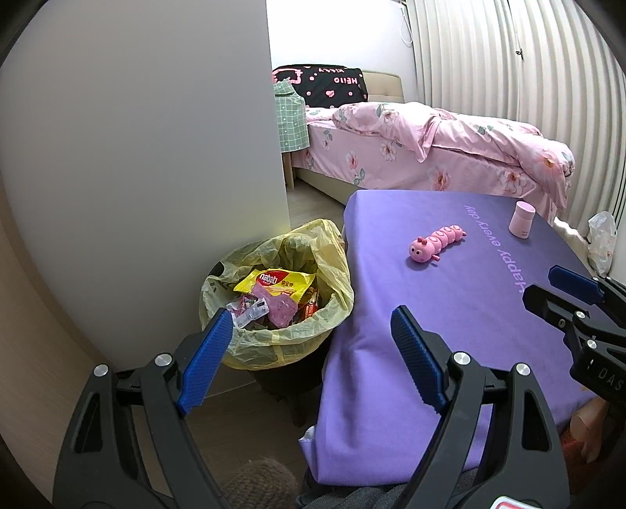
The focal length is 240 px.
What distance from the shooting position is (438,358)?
7.2cm

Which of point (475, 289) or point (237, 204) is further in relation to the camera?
point (237, 204)

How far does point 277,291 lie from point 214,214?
163 mm

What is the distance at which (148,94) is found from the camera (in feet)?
0.738

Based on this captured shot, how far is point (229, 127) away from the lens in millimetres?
316

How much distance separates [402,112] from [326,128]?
2.349ft

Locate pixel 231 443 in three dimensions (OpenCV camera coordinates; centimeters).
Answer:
(-24.6, 59.3, 53.4)

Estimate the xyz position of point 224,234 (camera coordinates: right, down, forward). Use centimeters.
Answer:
(-15.0, -2.8, 39.9)

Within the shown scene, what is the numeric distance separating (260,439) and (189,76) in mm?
873

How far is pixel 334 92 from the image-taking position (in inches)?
74.40

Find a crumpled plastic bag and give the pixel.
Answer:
[603, 241]

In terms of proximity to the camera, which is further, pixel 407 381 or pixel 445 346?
pixel 407 381

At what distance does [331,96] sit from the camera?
1.895m

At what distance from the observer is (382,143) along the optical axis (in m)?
1.034

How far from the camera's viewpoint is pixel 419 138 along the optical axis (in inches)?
30.25

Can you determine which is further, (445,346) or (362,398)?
(362,398)

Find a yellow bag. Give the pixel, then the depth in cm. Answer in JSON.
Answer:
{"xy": [337, 282], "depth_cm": 32.0}

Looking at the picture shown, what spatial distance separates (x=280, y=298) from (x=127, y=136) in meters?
0.335

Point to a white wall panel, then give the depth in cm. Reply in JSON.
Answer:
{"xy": [157, 176], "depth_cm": 29.5}

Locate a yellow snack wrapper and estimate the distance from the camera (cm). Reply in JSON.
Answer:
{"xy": [276, 284], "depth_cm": 38.7}

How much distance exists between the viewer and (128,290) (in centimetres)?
34.4
